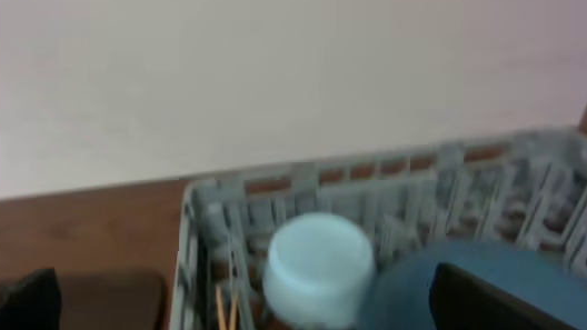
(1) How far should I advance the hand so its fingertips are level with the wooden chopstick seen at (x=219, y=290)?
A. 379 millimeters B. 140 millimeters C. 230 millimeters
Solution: C
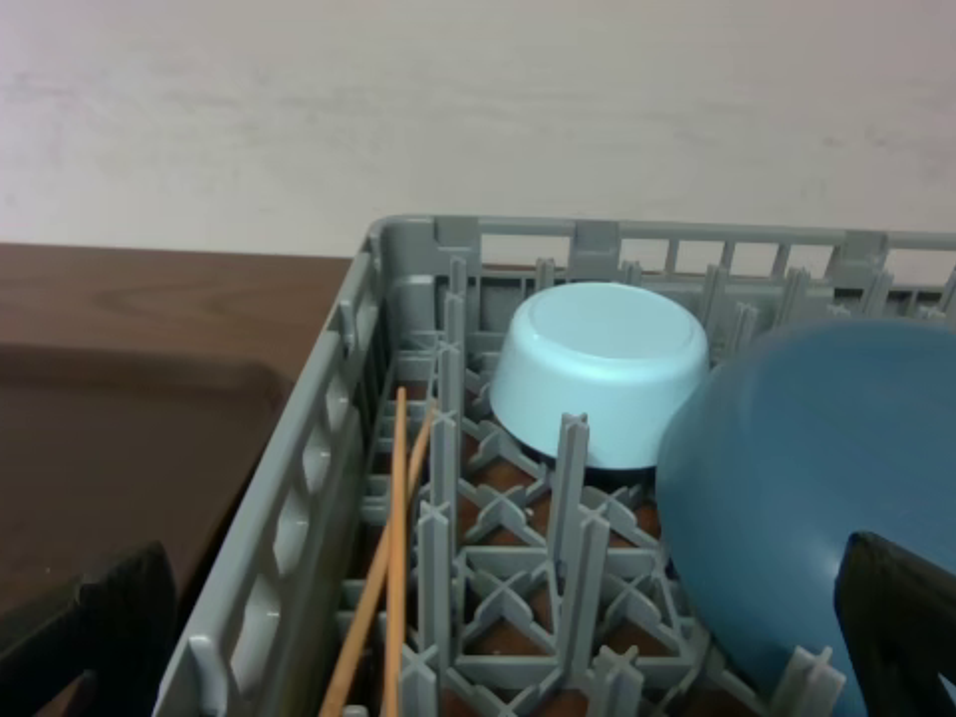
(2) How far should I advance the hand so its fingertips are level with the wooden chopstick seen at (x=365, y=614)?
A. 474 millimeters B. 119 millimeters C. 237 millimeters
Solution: B
